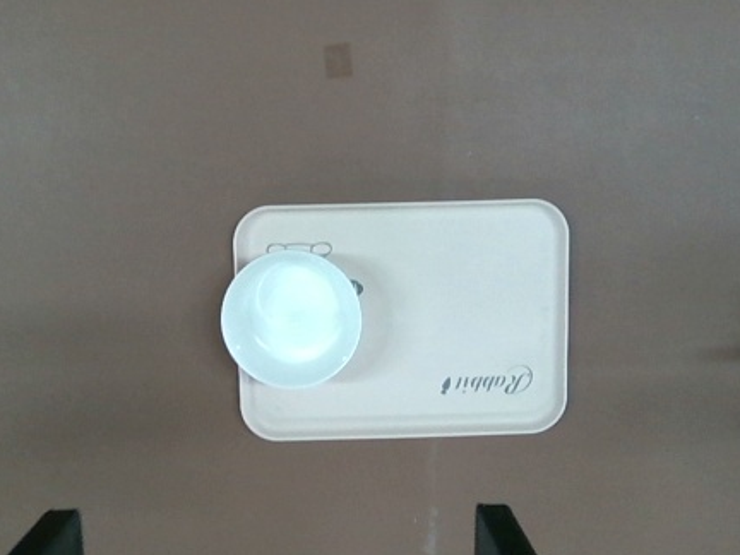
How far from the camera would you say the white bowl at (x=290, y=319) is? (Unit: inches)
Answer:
About 23.7 in.
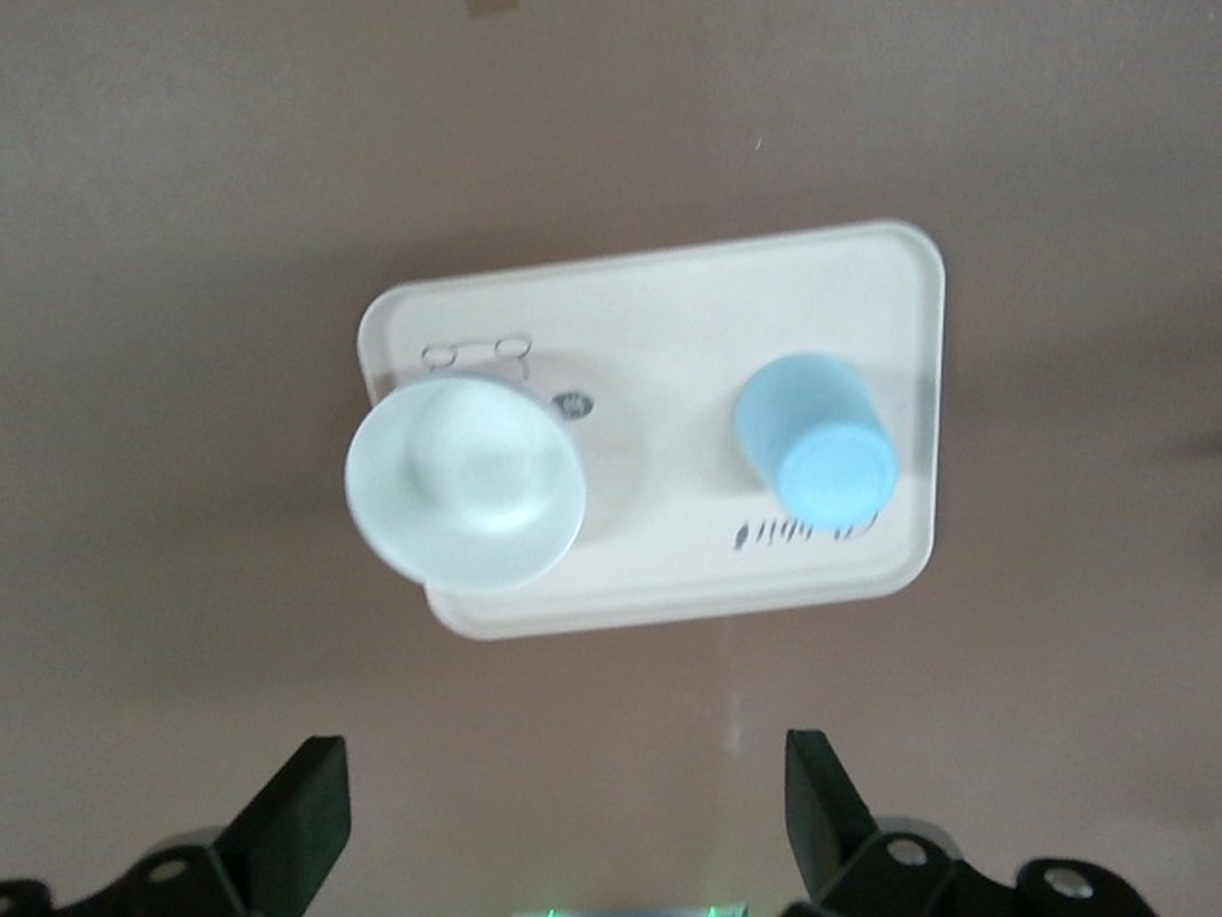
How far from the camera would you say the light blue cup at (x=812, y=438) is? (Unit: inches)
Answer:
About 12.9 in.
